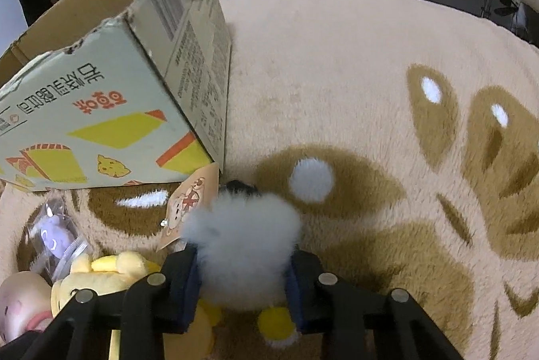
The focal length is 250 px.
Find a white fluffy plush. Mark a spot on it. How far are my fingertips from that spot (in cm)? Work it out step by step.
Where the fingertips would meet: pixel (243, 237), depth ≈ 12.9 cm
White fluffy plush: pixel (242, 240), depth ≈ 9.4 cm
Forward = object depth - fingertip depth = 9.4 - 12.9 = -3.5 cm
Right of the fingertips ≈ -0.1 cm
Down from the fingertips ≈ -0.9 cm
Total distance = √(forward² + right² + down²) = √((-3.5)² + (-0.1)² + (-0.9)²) = 3.6 cm
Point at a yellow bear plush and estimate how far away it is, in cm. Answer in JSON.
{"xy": [103, 276], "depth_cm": 9.9}
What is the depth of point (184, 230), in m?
0.10
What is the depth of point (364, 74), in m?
0.17
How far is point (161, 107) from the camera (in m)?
0.09
